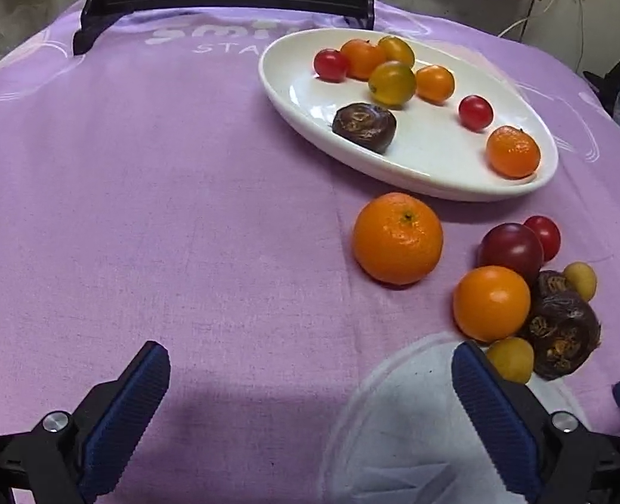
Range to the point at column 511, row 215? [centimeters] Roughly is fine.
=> 23 centimeters
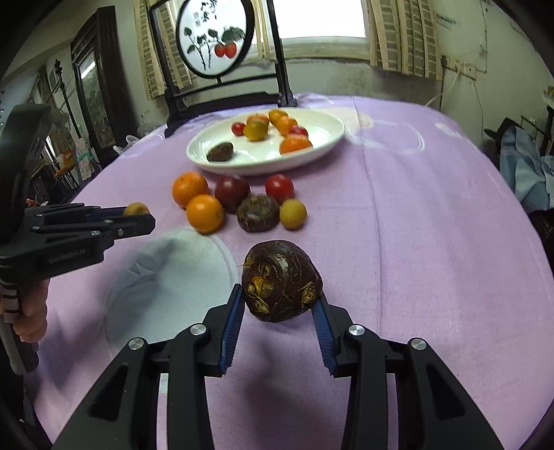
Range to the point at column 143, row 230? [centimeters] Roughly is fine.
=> 15 centimeters
